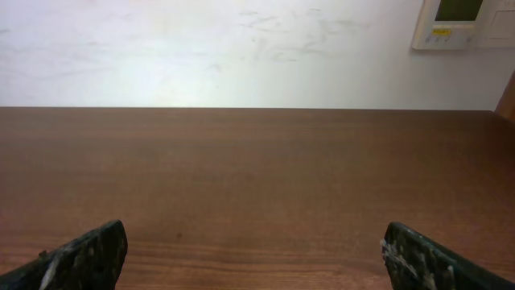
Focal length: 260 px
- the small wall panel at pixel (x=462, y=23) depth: 51.2 cm
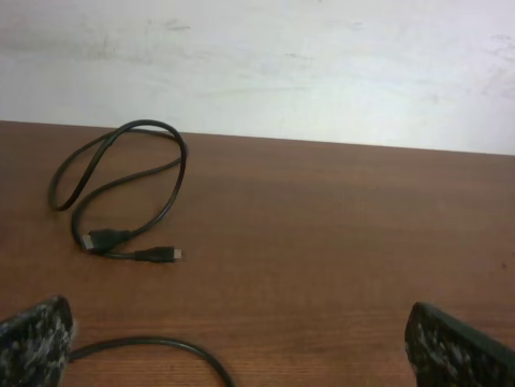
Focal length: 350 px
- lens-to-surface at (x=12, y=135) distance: 52.3 cm
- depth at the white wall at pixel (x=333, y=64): 57.4 cm
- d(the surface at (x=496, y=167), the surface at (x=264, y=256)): 51.8 cm
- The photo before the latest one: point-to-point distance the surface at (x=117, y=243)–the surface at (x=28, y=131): 60.0 cm
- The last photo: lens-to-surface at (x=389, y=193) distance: 51.2 cm
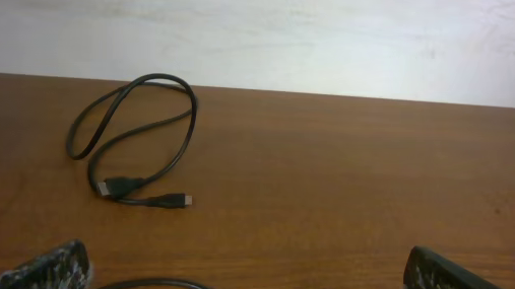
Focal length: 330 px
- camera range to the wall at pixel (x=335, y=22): 57.1 cm
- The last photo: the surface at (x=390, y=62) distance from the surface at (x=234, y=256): 49.0 cm
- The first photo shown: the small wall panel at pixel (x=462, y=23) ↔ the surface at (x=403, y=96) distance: 17.0 cm
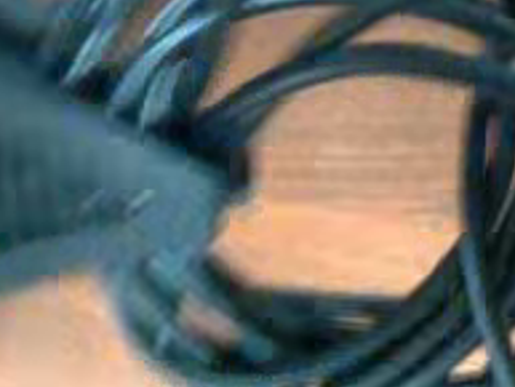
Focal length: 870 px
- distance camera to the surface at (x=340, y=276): 44.4 cm
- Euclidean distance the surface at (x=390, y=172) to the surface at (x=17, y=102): 29.3 cm
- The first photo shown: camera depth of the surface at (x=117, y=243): 8.9 cm
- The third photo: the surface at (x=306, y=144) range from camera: 48.0 cm
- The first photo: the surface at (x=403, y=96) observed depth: 60.2 cm
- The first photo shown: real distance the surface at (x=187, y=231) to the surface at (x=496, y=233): 36.4 cm
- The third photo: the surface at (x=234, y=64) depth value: 59.6 cm
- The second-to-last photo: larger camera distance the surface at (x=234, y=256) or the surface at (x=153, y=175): the surface at (x=153, y=175)
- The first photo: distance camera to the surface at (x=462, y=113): 60.1 cm
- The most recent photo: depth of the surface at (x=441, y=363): 17.6 cm
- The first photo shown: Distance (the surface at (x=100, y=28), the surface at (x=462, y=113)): 82.2 cm
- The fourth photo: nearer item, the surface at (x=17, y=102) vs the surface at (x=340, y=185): the surface at (x=17, y=102)
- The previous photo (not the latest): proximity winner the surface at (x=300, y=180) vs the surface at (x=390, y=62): the surface at (x=300, y=180)
